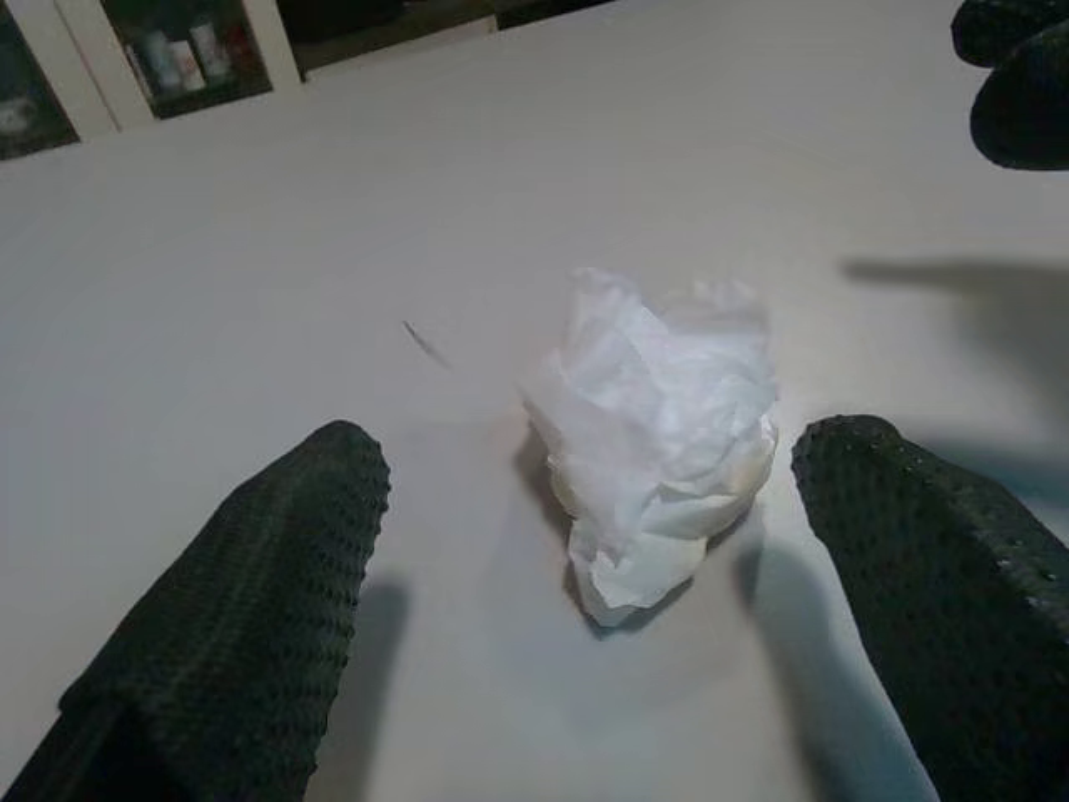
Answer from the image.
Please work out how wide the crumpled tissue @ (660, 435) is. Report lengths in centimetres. 4.3
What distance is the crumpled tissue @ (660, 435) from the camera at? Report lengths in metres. 0.116
